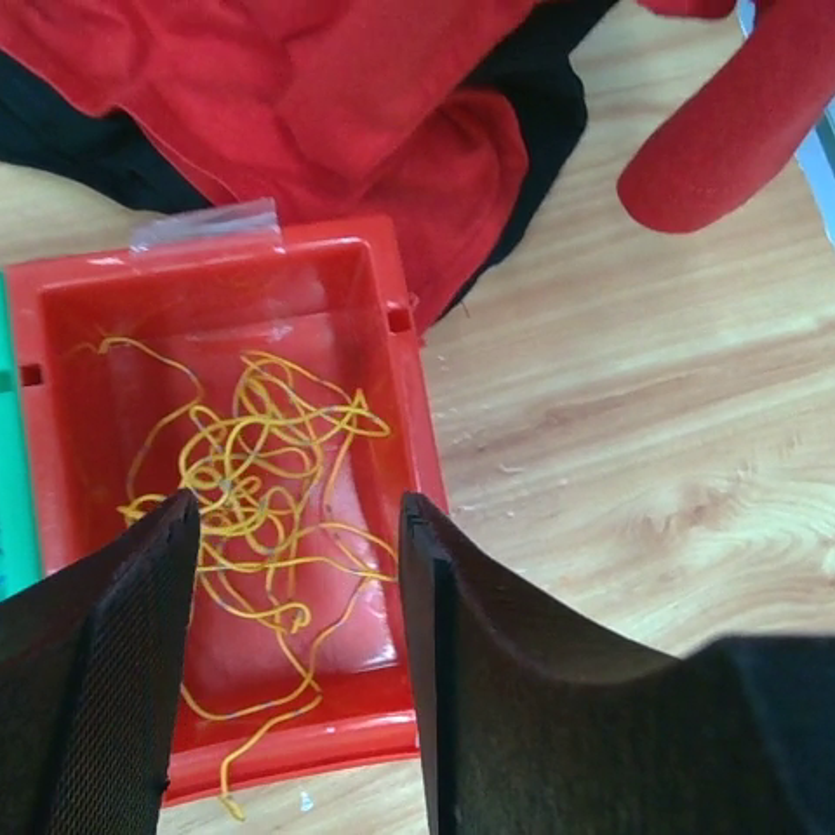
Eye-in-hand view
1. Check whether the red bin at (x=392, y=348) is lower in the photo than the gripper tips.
no
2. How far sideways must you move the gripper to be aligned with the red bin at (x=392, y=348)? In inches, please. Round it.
1 in right
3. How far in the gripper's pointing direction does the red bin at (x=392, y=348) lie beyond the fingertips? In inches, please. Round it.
3 in
